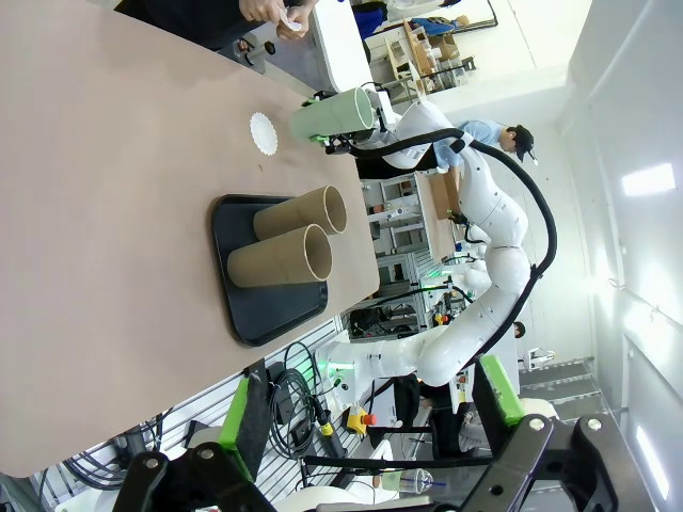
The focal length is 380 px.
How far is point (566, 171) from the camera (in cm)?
446.2
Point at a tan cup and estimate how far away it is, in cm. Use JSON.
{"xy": [295, 256], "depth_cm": 54.9}
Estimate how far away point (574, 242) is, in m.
4.561
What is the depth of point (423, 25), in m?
4.127
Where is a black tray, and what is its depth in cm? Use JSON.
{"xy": [264, 312], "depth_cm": 68.0}
